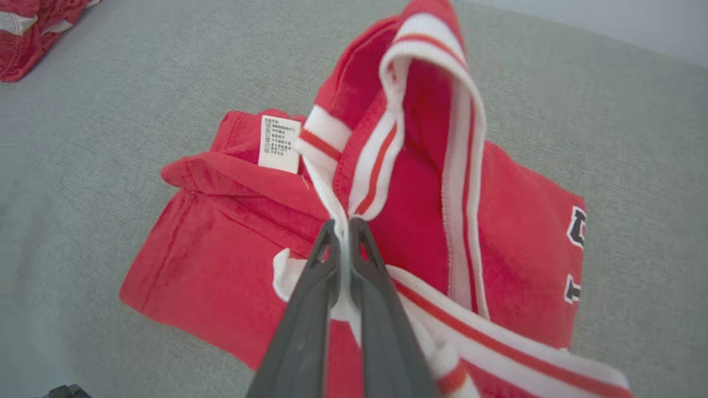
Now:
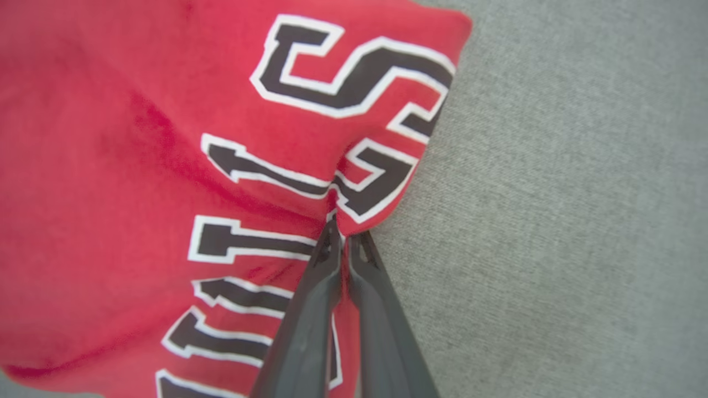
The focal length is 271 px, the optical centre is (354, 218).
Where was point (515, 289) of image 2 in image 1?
[590, 340]
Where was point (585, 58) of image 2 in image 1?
[611, 190]
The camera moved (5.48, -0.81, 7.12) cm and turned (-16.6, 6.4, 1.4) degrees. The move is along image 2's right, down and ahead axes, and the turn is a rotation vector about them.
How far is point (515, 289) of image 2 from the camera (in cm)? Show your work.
Same point in image 1: (590, 340)
Lens distortion: too large to triangulate
Estimated depth ~ 10.2 cm
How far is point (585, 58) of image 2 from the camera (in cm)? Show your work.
Same point in image 1: (611, 190)
Lens distortion: too large to triangulate
Estimated depth ~ 10.4 cm
